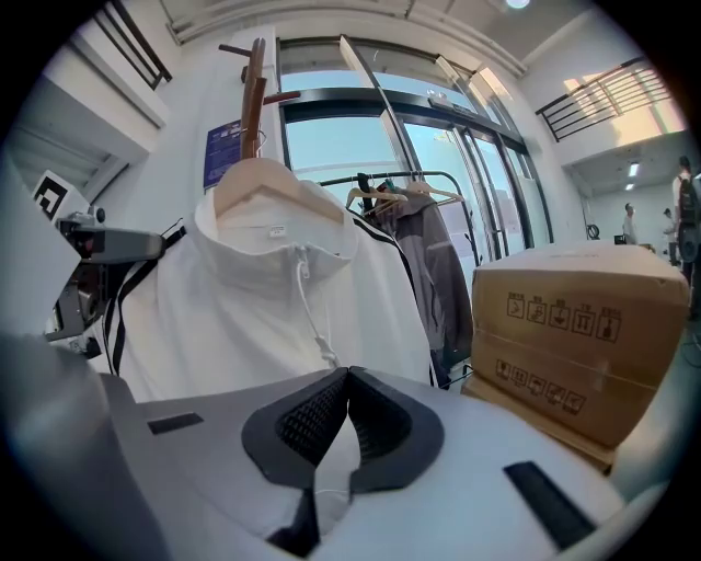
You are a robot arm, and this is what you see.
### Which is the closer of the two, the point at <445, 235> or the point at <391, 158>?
point at <445, 235>

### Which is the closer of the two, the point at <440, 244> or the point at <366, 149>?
point at <440, 244>

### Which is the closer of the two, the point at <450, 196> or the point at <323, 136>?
point at <450, 196>

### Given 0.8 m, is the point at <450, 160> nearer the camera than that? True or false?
false

